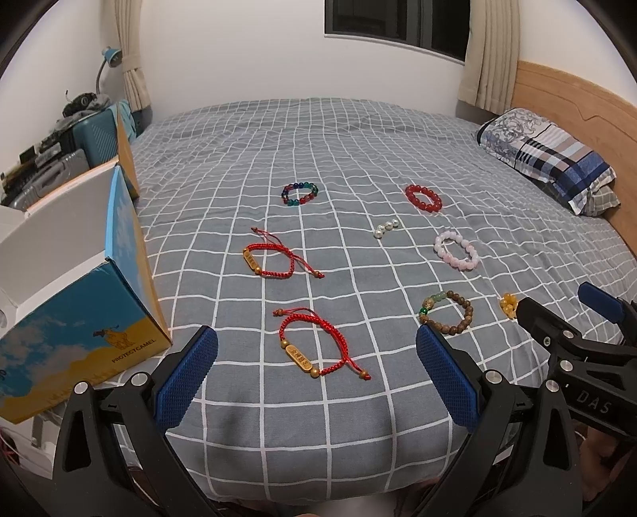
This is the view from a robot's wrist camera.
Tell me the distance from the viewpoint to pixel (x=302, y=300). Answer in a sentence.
The camera is separated from pixel (x=302, y=300) by 246 mm.
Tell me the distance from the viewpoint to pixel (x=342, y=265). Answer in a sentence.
The camera is separated from pixel (x=342, y=265) by 278 mm.
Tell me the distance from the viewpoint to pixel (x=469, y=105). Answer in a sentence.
The camera is separated from pixel (x=469, y=105) by 1004 mm.
